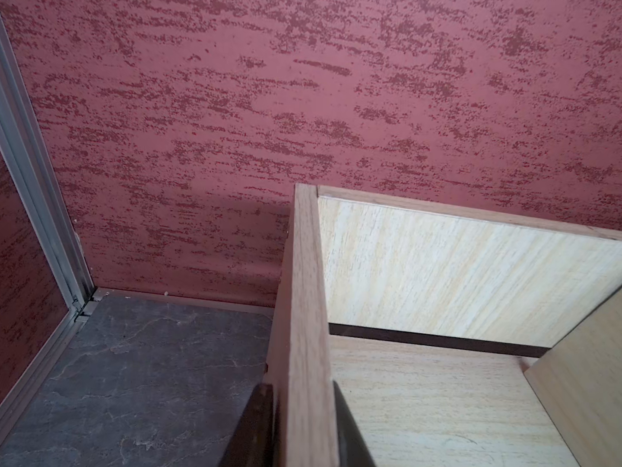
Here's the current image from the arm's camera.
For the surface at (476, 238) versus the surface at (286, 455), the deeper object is the surface at (476, 238).
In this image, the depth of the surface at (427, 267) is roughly 169 mm.
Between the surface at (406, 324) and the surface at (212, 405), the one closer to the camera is the surface at (406, 324).
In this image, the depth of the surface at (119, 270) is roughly 502 mm.
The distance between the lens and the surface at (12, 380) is 398 mm.
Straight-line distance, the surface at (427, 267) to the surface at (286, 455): 133 mm.
